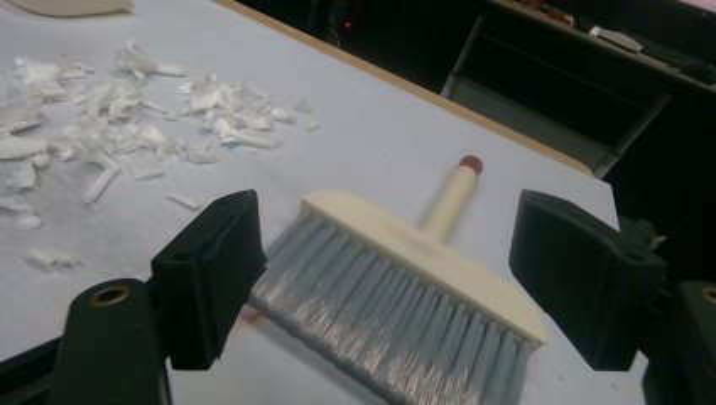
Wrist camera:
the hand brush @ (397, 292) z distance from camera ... 8.1 inches
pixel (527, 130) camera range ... 66.4 inches
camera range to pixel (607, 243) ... 2.8 inches
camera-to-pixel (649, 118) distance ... 55.7 inches
